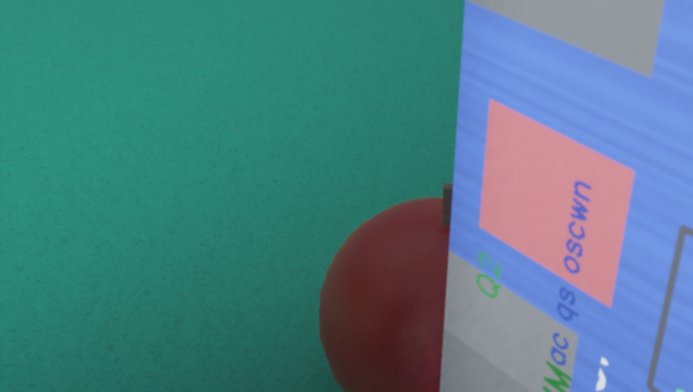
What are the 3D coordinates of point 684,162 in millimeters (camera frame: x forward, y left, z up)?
(122, -40, 4)

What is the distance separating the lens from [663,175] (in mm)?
125

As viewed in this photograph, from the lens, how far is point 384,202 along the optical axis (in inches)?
13.59

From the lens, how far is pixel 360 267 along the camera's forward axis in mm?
234

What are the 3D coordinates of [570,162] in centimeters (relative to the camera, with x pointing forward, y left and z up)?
(13.6, -3.0, 0.5)

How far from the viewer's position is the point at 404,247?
9.11 inches

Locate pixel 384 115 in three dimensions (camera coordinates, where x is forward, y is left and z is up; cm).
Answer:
(39.7, -1.5, 3.1)

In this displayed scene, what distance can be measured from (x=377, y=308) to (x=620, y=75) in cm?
11.3

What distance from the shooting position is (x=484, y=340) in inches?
6.52

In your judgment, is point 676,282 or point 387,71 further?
point 387,71

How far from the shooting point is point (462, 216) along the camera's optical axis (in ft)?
0.52

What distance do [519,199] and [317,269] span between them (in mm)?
171

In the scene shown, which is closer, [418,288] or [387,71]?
[418,288]

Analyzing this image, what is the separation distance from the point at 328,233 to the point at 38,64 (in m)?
0.18

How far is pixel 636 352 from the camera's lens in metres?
0.14

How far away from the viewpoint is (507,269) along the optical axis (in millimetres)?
155

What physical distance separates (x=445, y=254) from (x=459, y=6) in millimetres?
281

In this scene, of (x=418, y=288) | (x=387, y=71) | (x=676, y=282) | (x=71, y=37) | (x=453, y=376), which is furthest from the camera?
(x=71, y=37)

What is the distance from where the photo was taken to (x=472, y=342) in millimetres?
168

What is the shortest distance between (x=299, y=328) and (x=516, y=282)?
0.471 feet

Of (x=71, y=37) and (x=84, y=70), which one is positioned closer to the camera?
(x=84, y=70)

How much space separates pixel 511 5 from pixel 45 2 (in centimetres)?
40.1

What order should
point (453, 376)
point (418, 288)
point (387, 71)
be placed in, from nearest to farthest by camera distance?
point (453, 376)
point (418, 288)
point (387, 71)
